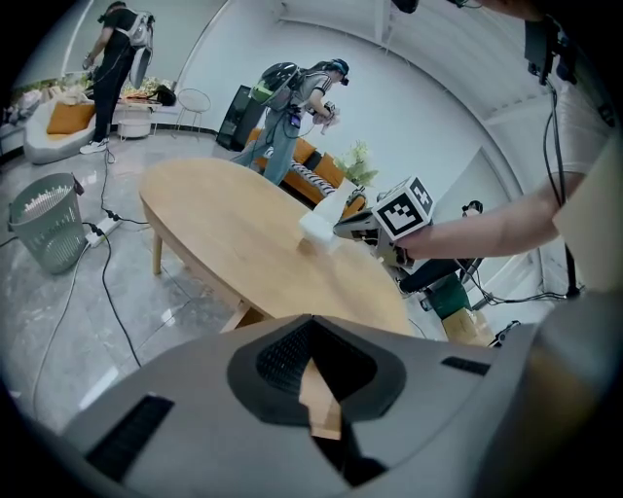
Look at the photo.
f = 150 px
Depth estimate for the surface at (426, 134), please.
4.9 ft
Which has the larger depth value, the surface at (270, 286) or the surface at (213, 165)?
The surface at (213, 165)
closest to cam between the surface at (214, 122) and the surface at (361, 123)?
The surface at (361, 123)
